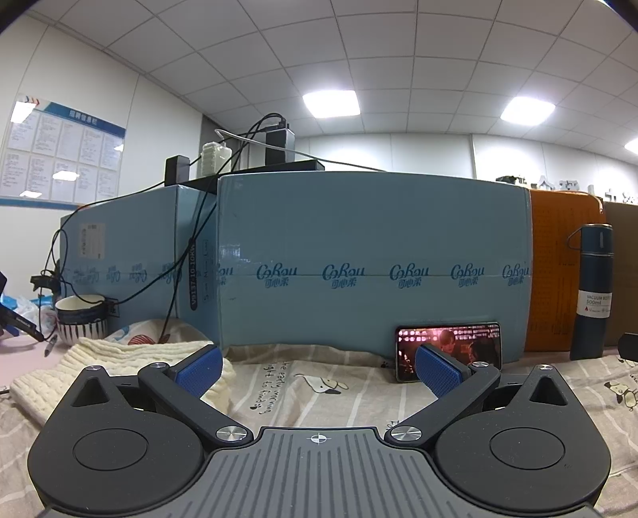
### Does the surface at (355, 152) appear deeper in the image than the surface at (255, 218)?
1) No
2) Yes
2

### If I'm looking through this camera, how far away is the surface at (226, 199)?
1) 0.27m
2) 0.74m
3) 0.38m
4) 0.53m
3

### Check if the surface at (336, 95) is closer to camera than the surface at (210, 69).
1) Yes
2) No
2

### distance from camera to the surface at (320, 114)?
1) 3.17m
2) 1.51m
1

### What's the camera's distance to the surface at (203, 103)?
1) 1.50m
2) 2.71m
2

